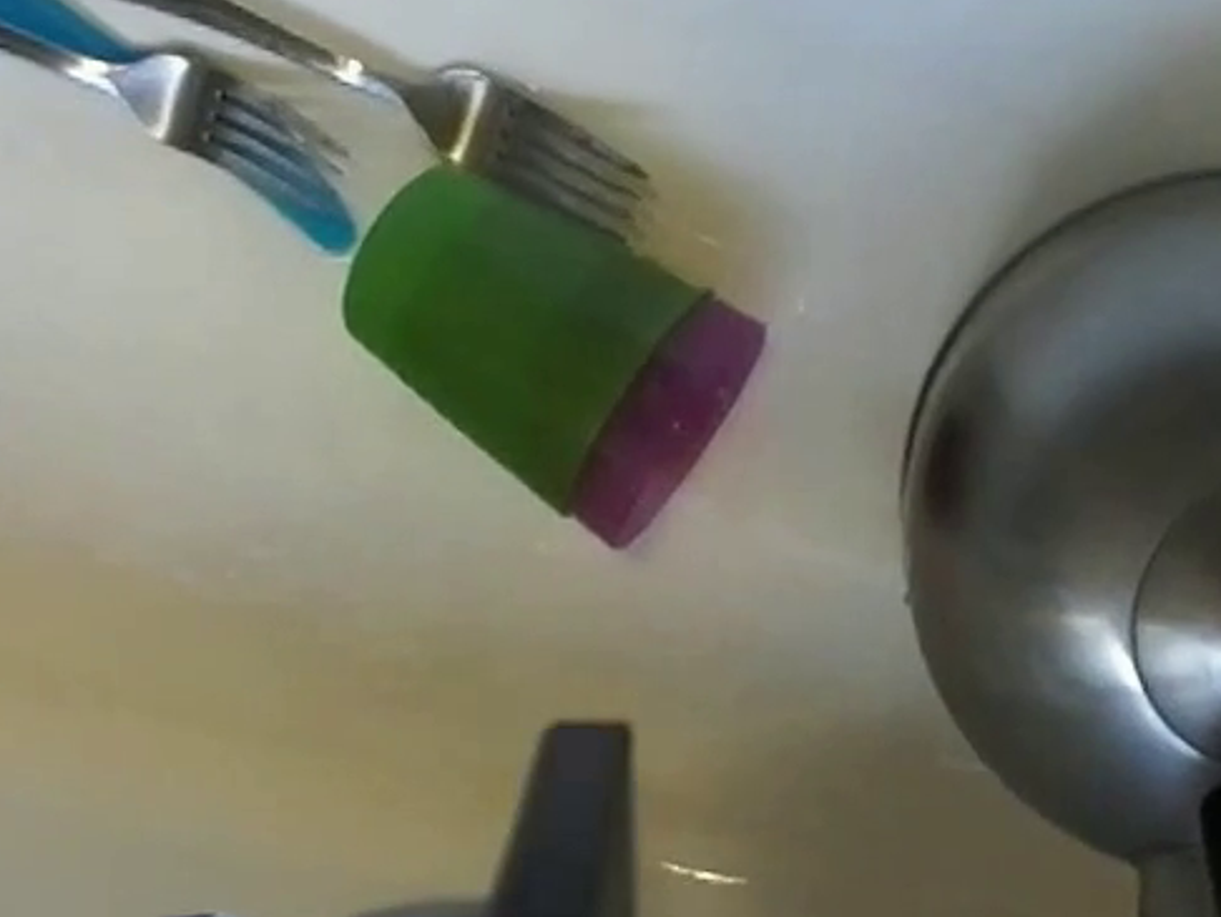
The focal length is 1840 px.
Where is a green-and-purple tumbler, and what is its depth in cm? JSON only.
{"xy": [551, 340], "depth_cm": 49.1}
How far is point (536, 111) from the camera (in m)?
0.53
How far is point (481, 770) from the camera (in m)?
0.60
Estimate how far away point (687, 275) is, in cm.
54.8
